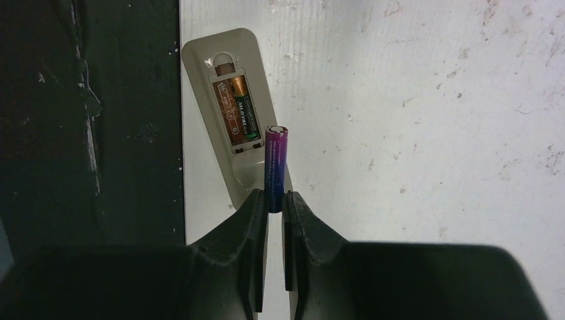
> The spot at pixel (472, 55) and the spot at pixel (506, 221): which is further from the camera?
spot at pixel (506, 221)
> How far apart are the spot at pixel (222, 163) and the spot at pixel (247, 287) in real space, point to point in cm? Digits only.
14.7
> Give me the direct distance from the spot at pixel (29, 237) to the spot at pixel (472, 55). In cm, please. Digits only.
37.9
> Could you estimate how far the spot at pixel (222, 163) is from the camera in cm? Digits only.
21.1
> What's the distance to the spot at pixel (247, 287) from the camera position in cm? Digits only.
7.0
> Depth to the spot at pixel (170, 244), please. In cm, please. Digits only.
25.0
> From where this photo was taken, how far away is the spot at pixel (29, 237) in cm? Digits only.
22.5
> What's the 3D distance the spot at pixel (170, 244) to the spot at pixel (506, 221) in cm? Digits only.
34.1
